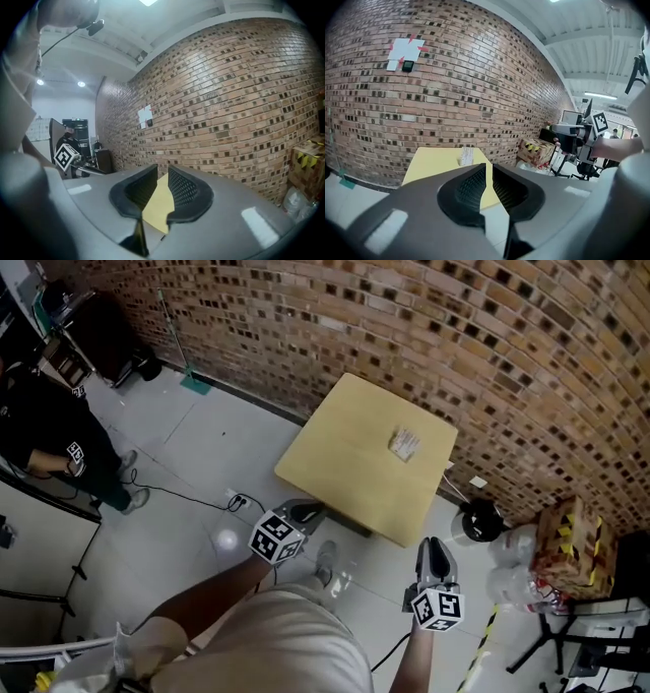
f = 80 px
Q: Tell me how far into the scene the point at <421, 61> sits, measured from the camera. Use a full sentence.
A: From where the picture was taken, the point at <421, 61> is about 439 millimetres away.
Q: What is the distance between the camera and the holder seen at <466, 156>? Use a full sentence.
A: Measured from the camera, the holder seen at <466, 156> is 602 millimetres away.
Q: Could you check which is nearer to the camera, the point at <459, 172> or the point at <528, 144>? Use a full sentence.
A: Of the point at <459, 172> and the point at <528, 144>, the lower depth value goes to the point at <459, 172>.
